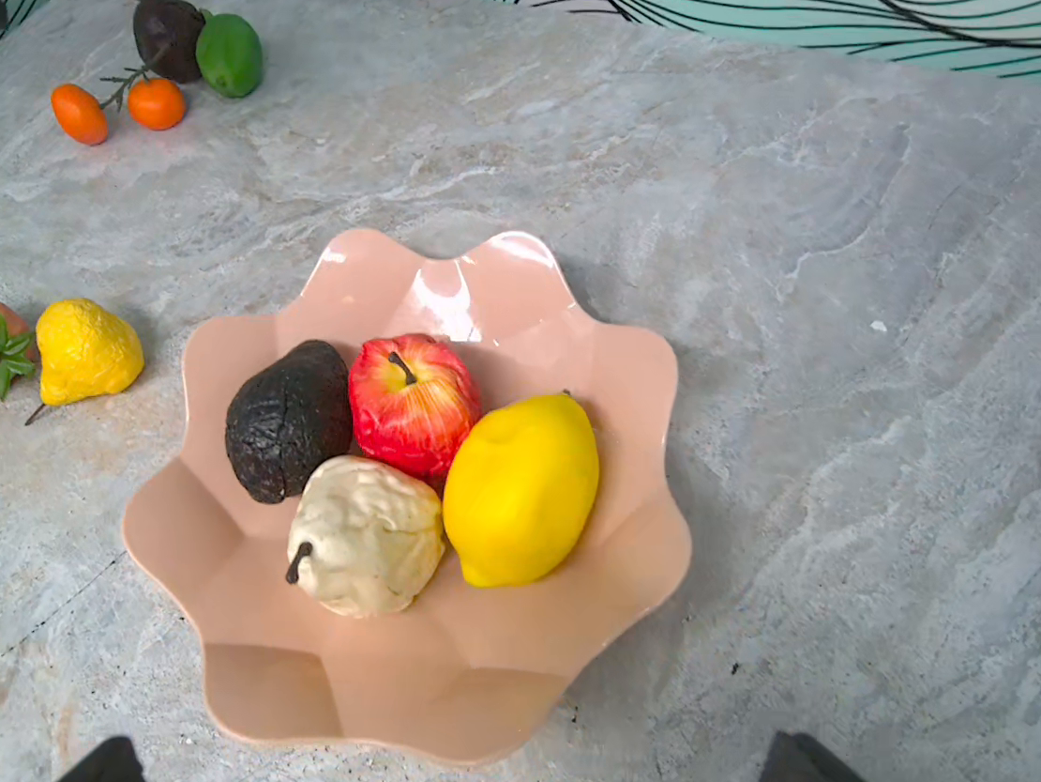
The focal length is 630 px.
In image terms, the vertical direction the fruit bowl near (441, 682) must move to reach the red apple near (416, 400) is up.
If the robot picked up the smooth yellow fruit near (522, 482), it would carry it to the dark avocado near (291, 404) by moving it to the left in the frame.
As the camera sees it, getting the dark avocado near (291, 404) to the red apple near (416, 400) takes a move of 57 mm right, 2 mm up and 1 mm back.
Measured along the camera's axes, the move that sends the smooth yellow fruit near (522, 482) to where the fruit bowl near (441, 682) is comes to 33 mm left, 78 mm down and 4 mm forward.
